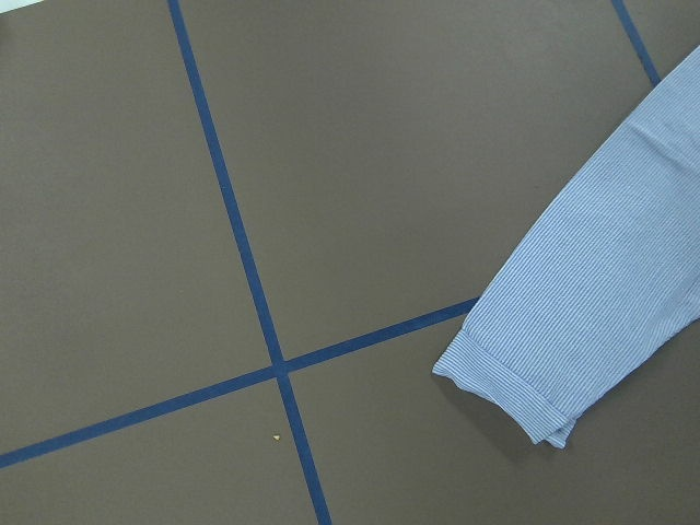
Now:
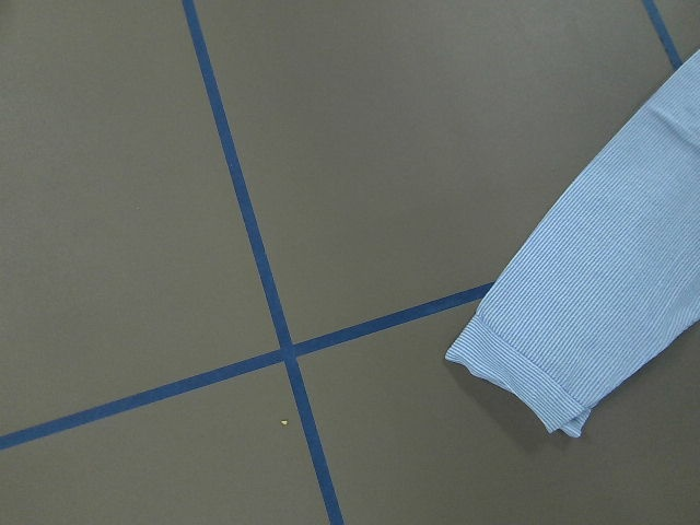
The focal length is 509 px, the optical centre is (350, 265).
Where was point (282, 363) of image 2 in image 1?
[274, 380]
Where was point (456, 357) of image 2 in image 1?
[443, 371]
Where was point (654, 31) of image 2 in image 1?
[633, 49]
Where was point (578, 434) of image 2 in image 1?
[562, 445]
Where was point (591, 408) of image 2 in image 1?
[575, 419]
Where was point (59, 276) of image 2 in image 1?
[57, 297]
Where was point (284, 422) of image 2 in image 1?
[277, 437]
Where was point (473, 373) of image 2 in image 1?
[459, 386]
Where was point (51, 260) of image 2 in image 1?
[50, 282]
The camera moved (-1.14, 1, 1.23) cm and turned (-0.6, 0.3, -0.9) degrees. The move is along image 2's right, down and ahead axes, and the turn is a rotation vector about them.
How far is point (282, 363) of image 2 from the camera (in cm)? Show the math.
Same point in image 1: (274, 380)
Lens distortion: small
With the camera's turn undone = (274, 380) rotated by (0.6, -0.3, 0.9) degrees = (270, 373)
Shift in x = 270 - 282 = -12 px
Pixels from centre = 270 - 350 = -80 px
Depth = (focal length × move right - pixels from centre × move ahead) / shift = (509 × (-1.14) - (-80) × 1.23) / (-12) = (-580.26 - (-98.4)) / (-12) = -481.86 / (-12) = 40.2 cm
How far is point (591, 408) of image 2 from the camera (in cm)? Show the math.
Same point in image 1: (575, 419)
Lens distortion: small
With the camera's turn undone = (575, 419) rotated by (0.6, -0.3, 0.9) degrees = (569, 416)
Shift in x = 569 - 591 = -22 px
Pixels from centre = 569 - 350 = 219 px
Depth = (focal length × move right - pixels from centre × move ahead) / shift = (509 × (-1.14) - 219 × 1.23) / (-22) = (-580.26 - 269.37) / (-22) = -849.63 / (-22) = 38.6 cm
